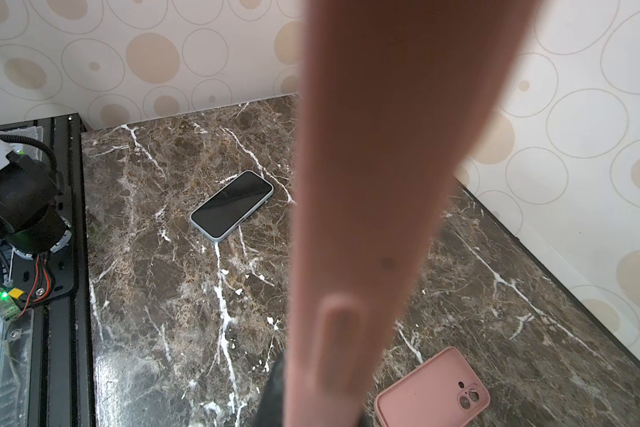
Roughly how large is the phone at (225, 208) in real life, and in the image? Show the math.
True size ~ 15.1 cm
Edges: (201, 231), (261, 177)
Size in pixels = sqrt((261 - 201)**2 + (231 - 177)**2) = 81 px
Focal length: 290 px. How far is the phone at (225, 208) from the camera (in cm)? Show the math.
Distance = focal length * true size / size in pixels = 290 * 15.1 / 81 = 54.1 cm
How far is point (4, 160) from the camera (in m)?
0.337
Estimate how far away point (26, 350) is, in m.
0.356
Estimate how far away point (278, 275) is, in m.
0.462
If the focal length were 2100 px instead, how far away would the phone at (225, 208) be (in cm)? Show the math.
Distance = focal length * true size / size in pixels = 2100 * 15.1 / 81 = 391.5 cm
